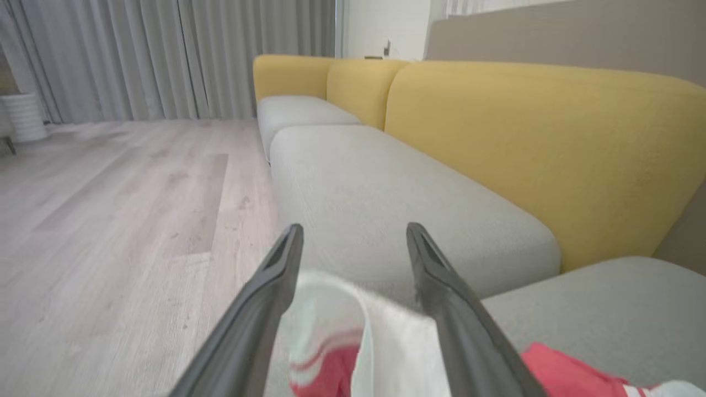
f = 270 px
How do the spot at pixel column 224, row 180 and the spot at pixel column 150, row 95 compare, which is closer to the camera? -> spot at pixel column 224, row 180
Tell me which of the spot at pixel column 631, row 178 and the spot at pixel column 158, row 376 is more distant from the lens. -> spot at pixel column 158, row 376
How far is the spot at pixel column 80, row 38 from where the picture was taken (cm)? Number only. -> 226
